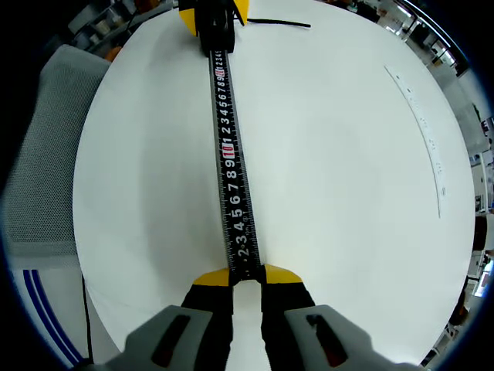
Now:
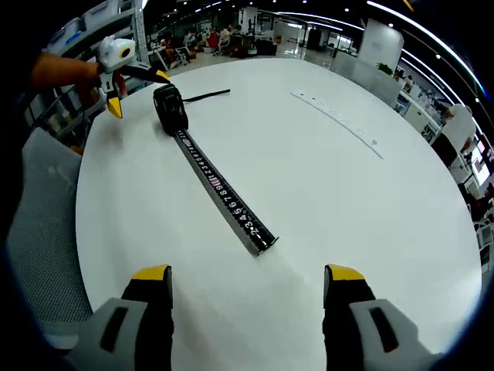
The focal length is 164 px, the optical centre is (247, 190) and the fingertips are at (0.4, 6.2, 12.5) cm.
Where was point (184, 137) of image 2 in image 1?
[220, 64]
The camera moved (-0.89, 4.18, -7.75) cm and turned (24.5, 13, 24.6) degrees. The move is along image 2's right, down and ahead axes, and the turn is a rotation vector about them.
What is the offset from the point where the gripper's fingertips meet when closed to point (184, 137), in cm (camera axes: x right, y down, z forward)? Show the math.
Same point in image 1: (220, 64)
Lens distortion: too large to triangulate
Depth ~ 25.4 cm
Right of the camera ~ -10.7 cm
Down from the camera ~ -9.0 cm
From the fingertips = (right, down, depth) - fingertips = (-10.7, -9.0, 25.4) - (0.4, 6.2, 12.5) = (-11.1, -15.2, 12.9) cm
Would the fingertips close on that exact spot? no
